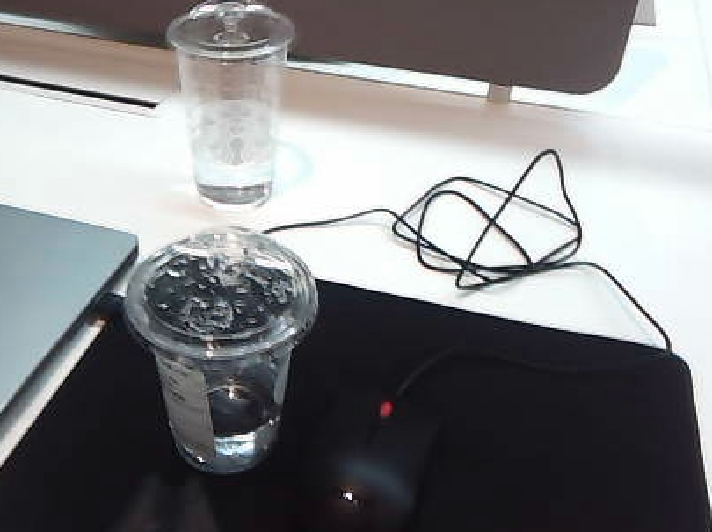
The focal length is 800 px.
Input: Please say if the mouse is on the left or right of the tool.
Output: right
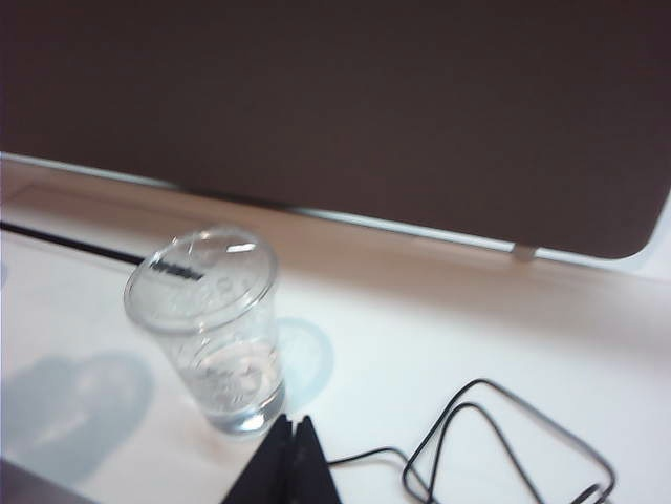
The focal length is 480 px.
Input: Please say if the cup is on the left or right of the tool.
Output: left
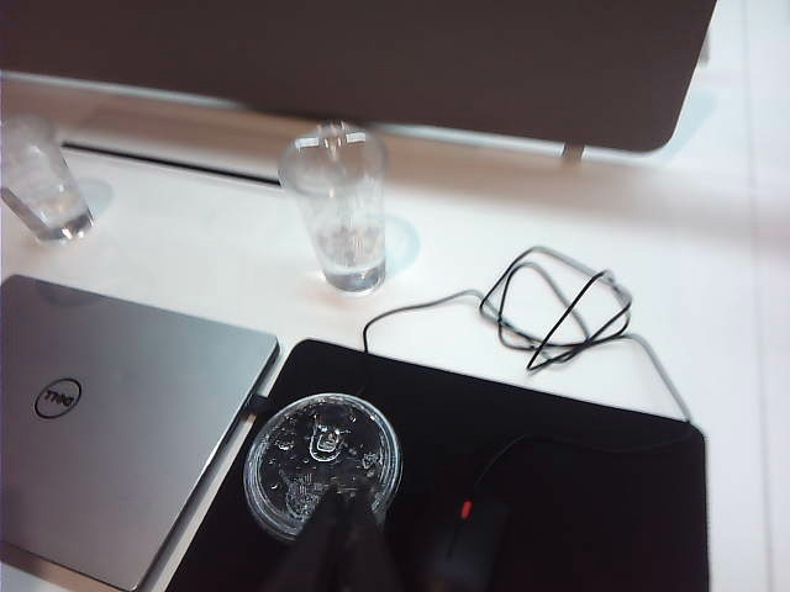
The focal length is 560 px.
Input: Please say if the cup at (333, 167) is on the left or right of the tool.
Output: left
